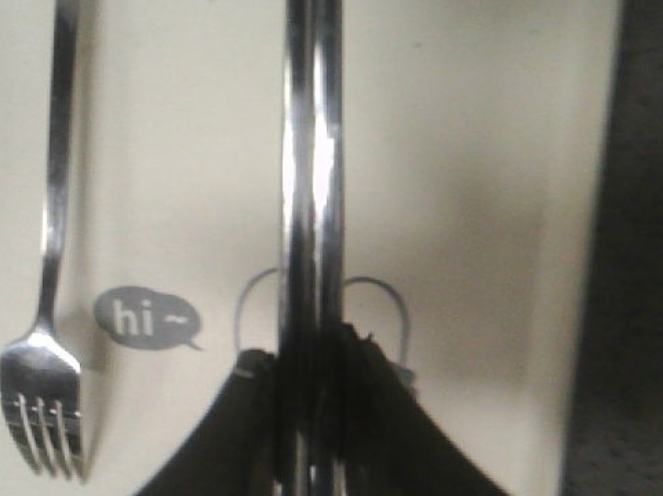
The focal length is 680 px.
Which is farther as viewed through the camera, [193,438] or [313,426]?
[313,426]

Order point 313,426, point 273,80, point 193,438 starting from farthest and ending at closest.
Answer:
1. point 273,80
2. point 313,426
3. point 193,438

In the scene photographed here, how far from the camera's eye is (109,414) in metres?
0.20

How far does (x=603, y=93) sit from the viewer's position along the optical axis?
0.17 m

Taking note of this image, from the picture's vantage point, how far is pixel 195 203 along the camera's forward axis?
0.611 feet

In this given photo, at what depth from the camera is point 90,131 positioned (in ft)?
0.61

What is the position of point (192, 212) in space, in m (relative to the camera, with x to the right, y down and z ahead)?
(-0.039, -0.010, 0.187)

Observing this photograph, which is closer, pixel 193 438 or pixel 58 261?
pixel 193 438

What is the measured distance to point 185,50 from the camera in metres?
0.18

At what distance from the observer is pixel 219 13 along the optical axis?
0.584ft

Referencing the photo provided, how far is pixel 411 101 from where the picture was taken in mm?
175

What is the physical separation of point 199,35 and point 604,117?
10.7 centimetres

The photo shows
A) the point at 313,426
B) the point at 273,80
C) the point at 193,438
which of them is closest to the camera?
the point at 193,438

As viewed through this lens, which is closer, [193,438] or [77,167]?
[193,438]

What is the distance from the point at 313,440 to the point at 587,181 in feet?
0.34

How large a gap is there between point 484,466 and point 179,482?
0.13 meters

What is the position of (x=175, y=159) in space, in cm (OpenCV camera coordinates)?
(-4.3, -2.5, 18.5)

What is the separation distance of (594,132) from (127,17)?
12.6 centimetres

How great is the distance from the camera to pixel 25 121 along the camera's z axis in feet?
0.62

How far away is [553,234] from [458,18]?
0.196ft

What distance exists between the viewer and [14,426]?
0.19 metres

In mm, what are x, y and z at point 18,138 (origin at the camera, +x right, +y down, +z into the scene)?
(-89, -31, 189)

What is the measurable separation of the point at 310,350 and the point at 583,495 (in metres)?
0.11
